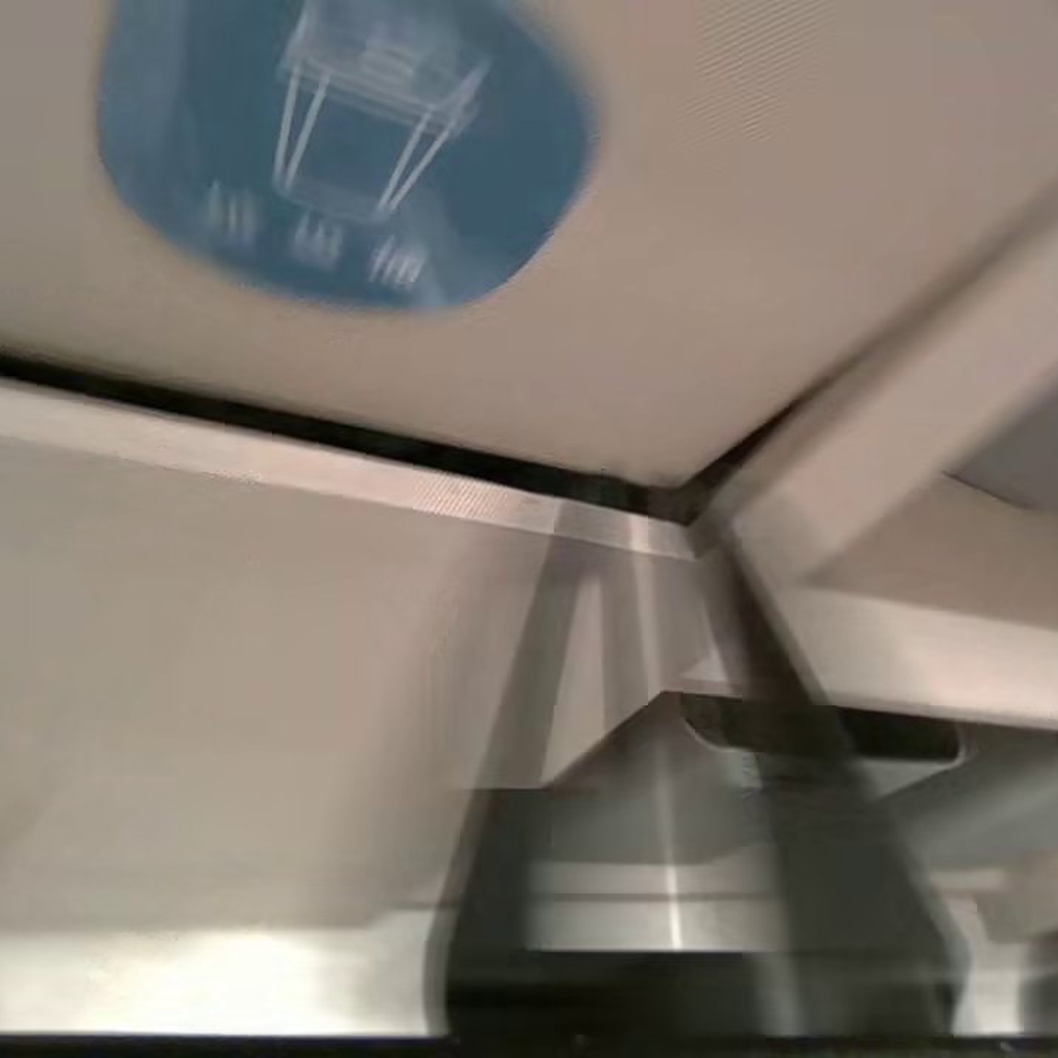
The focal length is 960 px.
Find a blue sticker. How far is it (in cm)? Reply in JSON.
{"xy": [348, 137], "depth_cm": 18.3}
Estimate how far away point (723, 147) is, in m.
0.19
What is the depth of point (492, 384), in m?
0.26
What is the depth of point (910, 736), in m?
0.69
